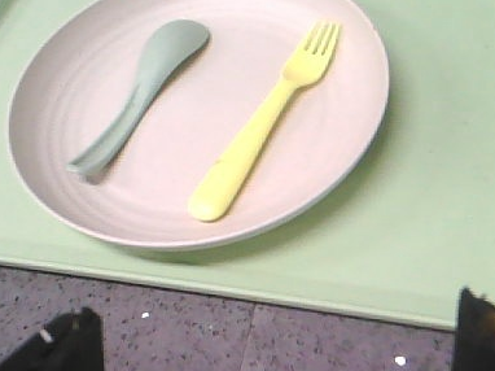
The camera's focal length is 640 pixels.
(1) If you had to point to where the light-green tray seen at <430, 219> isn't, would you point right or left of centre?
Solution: left
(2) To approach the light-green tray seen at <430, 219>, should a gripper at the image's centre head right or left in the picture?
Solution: right
